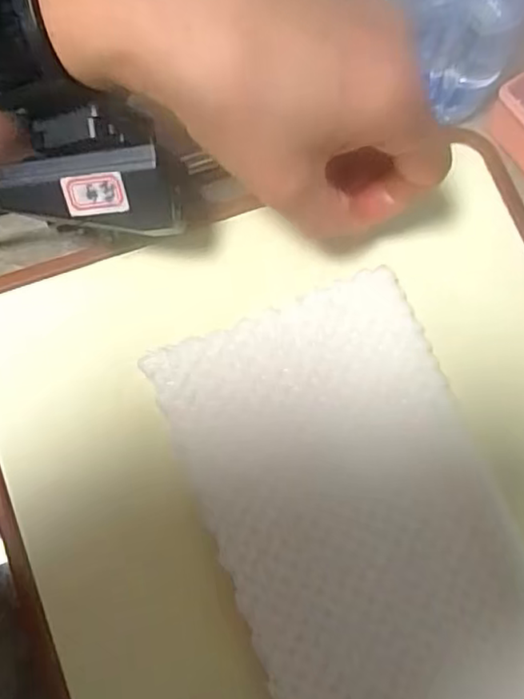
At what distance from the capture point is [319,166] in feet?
0.672

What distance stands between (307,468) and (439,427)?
5.8 cm

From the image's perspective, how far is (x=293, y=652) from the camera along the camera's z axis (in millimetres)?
215

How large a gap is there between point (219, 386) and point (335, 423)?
5.1cm

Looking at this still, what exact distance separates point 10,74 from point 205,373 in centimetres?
12.4

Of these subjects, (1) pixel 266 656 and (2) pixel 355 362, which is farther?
(2) pixel 355 362

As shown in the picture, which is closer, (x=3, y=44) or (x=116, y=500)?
(x=3, y=44)

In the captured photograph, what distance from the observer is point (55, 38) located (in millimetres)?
194

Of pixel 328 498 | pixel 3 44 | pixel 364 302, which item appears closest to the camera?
pixel 3 44

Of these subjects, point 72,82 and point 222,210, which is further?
point 222,210

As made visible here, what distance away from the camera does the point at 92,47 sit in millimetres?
191

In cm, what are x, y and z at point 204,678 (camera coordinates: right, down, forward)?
(-2.2, 12.8, 21.4)

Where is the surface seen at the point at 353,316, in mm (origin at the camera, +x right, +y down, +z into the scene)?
(40, -13, 256)

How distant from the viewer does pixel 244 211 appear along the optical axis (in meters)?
0.278

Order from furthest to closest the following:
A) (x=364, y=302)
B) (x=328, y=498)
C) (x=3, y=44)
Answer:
(x=364, y=302)
(x=328, y=498)
(x=3, y=44)

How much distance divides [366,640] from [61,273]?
202 millimetres

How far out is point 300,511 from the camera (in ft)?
0.754

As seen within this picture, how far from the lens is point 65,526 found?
231mm

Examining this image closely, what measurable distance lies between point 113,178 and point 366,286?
0.113 metres

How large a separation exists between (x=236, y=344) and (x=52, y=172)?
0.315ft

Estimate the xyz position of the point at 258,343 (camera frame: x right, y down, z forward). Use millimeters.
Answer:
(-1, -1, 253)

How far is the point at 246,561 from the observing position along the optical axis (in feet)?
0.736

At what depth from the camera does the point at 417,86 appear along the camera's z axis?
18.9 centimetres
